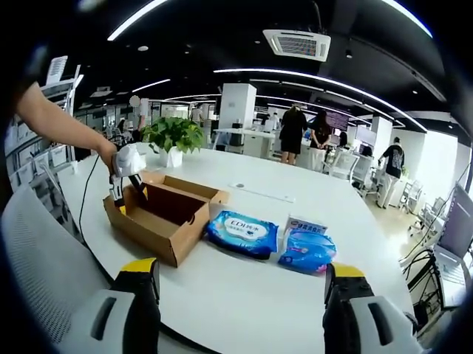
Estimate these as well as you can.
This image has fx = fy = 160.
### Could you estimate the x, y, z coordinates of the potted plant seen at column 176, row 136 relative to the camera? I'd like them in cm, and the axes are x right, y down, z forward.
(-35.6, -29.4, 75.6)

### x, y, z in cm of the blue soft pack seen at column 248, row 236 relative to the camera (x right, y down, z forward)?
(1.6, 11.1, 36.5)

